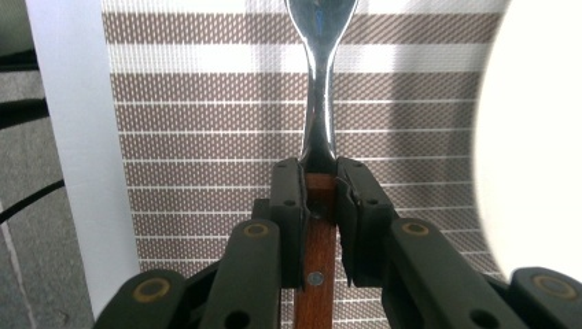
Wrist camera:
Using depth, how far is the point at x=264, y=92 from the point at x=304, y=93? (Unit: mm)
17
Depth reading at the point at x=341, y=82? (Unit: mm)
129
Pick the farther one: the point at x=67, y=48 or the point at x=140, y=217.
point at x=140, y=217
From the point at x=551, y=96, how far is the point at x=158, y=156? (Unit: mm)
174
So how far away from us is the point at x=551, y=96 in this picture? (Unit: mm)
127
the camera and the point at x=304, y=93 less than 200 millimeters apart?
yes
